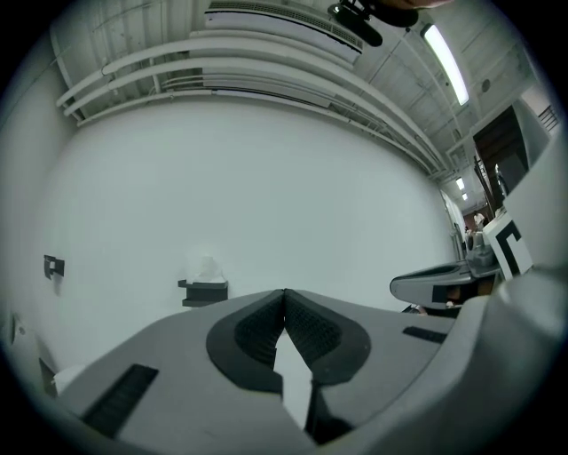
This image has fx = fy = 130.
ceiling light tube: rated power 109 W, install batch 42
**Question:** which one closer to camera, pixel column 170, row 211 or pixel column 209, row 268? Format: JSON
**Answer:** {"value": "pixel column 209, row 268"}

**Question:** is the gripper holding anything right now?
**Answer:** No clear object is being held; the dark fingertips meet at the front with nothing visible gripped between them.

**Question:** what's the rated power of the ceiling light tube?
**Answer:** The ceiling light tube is rated at 109 W.

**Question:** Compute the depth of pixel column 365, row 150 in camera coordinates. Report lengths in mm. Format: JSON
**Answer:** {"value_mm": 1201}

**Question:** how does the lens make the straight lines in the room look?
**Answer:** curved, strong fisheye distortion

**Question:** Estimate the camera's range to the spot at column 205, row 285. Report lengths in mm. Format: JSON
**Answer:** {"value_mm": 397}

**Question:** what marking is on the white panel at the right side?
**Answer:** thick black angular marking

